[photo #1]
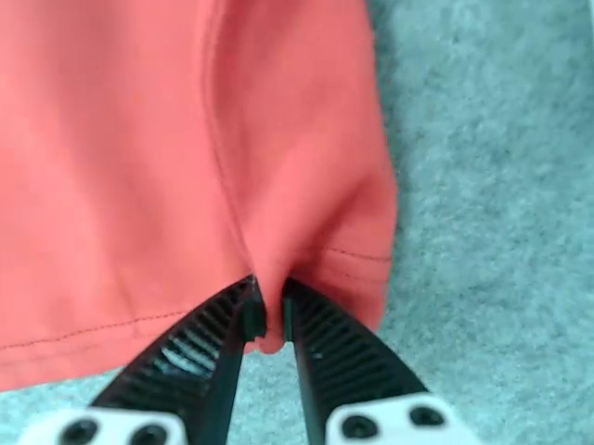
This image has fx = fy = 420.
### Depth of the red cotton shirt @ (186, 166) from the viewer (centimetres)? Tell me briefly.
Close to 11.8 cm.

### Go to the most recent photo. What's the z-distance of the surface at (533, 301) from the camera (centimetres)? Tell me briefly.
Roughly 13.7 cm.

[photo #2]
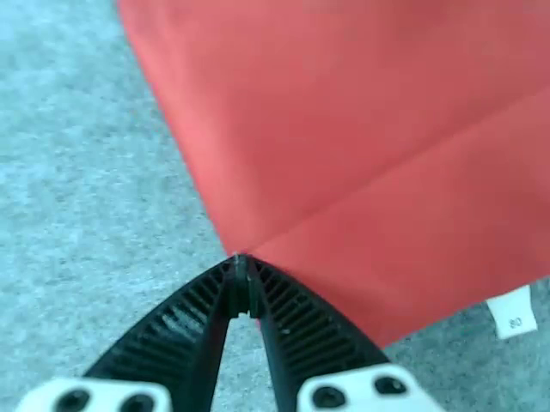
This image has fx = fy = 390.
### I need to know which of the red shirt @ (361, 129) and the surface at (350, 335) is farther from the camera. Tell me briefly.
The red shirt @ (361, 129) is further.

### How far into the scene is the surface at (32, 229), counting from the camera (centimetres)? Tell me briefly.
Its depth is about 14.9 cm.

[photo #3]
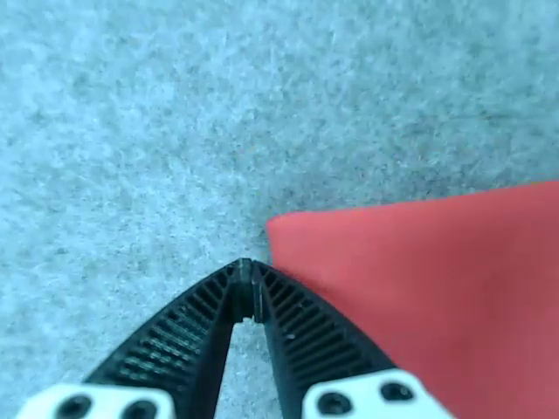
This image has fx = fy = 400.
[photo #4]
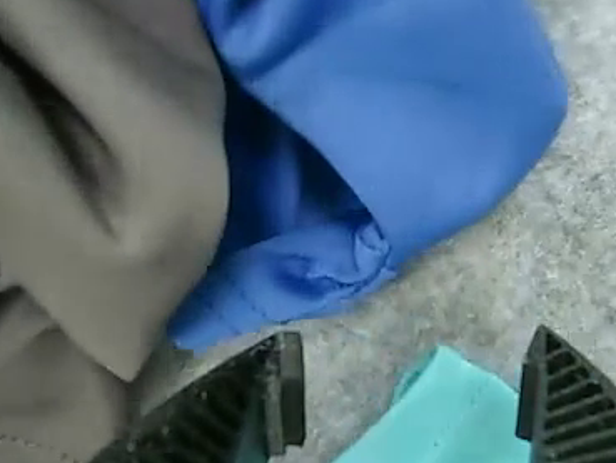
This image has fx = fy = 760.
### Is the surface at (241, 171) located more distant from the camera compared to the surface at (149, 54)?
Yes.

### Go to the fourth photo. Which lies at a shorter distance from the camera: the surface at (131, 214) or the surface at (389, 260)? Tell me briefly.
The surface at (131, 214), it seems.

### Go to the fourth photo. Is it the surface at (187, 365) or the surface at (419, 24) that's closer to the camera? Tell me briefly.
Closer: the surface at (419, 24)

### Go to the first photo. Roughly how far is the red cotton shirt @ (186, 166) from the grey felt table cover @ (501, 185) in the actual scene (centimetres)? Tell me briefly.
roughly 8.9 cm

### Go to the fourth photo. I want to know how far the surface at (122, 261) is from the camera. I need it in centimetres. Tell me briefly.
Close to 10.6 cm.

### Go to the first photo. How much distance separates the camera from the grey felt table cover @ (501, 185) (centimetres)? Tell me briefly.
12.0 cm from the camera.

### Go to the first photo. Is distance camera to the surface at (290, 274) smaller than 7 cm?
No.

